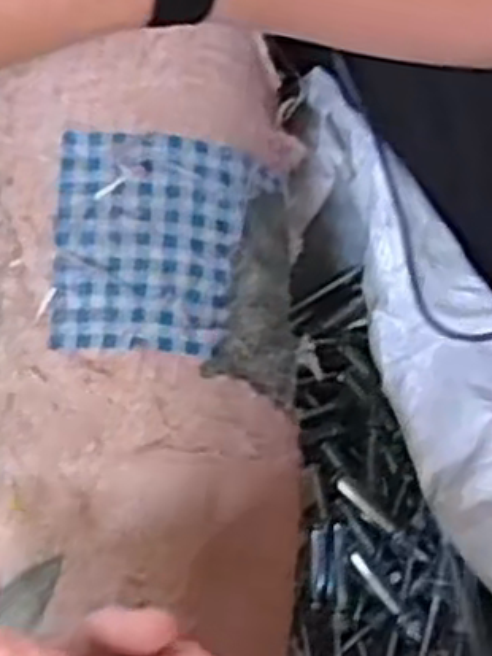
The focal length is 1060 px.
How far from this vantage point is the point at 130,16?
36.2cm

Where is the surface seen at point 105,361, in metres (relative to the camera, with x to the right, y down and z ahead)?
(-0.051, 0.013, 0.389)

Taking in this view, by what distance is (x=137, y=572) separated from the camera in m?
0.366

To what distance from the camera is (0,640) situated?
0.977ft

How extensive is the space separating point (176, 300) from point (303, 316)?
29.6 centimetres

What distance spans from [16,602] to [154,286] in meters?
0.124

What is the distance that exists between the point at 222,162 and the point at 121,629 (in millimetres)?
190

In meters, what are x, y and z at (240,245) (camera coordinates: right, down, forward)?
(-0.002, -0.031, 0.413)

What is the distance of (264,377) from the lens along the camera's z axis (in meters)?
0.412

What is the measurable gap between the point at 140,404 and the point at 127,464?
0.023 meters

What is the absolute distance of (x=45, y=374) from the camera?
0.392 metres

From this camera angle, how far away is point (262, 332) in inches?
16.33

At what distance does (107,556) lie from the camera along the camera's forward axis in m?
0.368

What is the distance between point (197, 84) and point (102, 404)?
0.435 ft

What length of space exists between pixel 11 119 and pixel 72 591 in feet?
0.596

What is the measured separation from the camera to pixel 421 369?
1.673 feet

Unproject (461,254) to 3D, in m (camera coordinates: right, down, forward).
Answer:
(0.103, -0.034, 0.509)

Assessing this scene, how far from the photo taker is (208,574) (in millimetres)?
372
